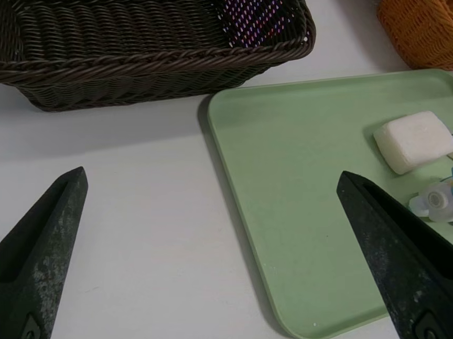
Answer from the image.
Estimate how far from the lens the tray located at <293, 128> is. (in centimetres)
38.7 cm

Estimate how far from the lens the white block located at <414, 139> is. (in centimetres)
38.1 cm

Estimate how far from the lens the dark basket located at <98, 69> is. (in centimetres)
24.5 cm

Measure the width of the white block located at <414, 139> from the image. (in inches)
2.4 in

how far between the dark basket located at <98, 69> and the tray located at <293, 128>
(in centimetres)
23.6 cm

